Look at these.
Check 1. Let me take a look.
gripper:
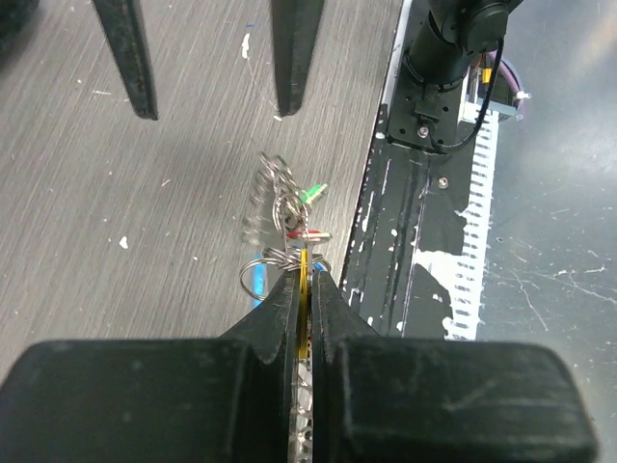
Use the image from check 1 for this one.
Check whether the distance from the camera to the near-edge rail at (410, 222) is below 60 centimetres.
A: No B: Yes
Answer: B
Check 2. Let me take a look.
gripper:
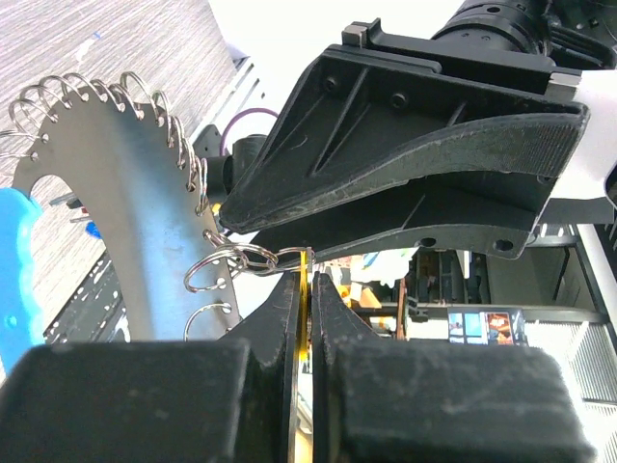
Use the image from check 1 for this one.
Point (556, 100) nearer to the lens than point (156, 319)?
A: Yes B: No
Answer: B
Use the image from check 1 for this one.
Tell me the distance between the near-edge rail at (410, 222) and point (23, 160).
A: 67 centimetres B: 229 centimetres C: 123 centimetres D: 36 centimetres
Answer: D
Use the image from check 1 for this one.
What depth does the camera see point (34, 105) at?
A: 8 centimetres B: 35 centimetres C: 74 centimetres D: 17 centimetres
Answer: B
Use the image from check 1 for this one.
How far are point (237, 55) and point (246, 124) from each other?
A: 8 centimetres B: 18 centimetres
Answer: A
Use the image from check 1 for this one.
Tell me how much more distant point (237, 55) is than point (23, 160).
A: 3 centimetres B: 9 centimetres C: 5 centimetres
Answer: C
